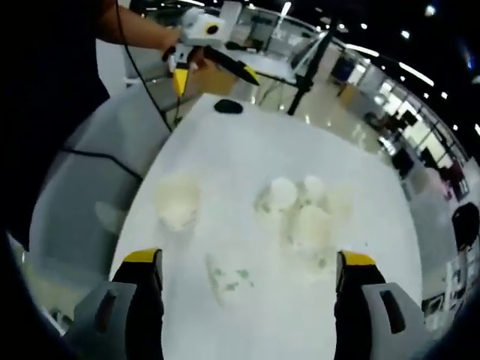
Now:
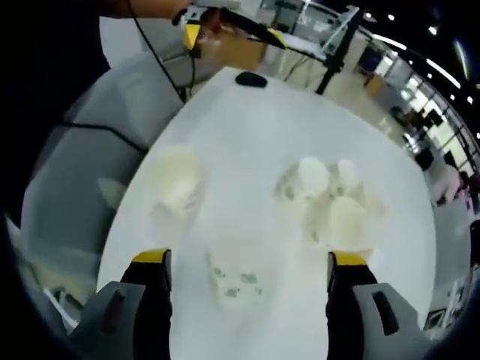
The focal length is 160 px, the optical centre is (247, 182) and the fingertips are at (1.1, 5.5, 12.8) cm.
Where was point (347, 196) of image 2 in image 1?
[314, 206]
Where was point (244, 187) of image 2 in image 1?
[229, 205]
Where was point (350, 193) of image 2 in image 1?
[317, 203]
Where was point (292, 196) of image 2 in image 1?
[268, 210]
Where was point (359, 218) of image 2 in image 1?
[325, 222]
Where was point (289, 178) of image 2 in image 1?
[264, 196]
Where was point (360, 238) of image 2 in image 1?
[328, 237]
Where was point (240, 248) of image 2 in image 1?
[231, 253]
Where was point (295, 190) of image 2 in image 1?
[270, 204]
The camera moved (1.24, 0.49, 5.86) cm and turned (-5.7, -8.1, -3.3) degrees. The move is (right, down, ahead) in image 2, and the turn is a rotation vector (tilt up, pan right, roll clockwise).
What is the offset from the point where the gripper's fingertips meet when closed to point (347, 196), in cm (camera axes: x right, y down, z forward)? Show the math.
Same point in image 1: (314, 206)
Lens distortion: too large to triangulate
Estimated depth ≈ 18.6 cm
Right of the camera ≈ 13.5 cm
Down from the camera ≈ 2.0 cm
Offset = (right, down, depth) − fingertips = (13.5, 2.0, 18.6) − (1.1, 5.5, 12.8) = (12.4, -3.5, 5.8) cm
Between the fingers? no
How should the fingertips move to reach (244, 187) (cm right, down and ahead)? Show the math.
Same point in image 1: (229, 205)
Lens distortion: small
Corrected for the turn = (229, 205) rotated by (5.7, 8.1, 3.3) degrees = (251, 188)
Parallax in x = 251 − 244 = 7 px, too small to triangulate
Estimated depth ≈ 26.0 cm
Right of the camera = (x − centre x) × depth / focal length = (244 − 247) × 26.0 / 160 = -0.5 cm
Down from the camera = (y − centre y) × depth / focal length = (187 − 182) × 26.0 / 160 = 0.8 cm
Offset = (right, down, depth) − fingertips = (-0.5, 0.8, 26.0) − (1.1, 5.5, 12.8) = (-1.6, -4.7, 13.2) cm
Between the fingers? no
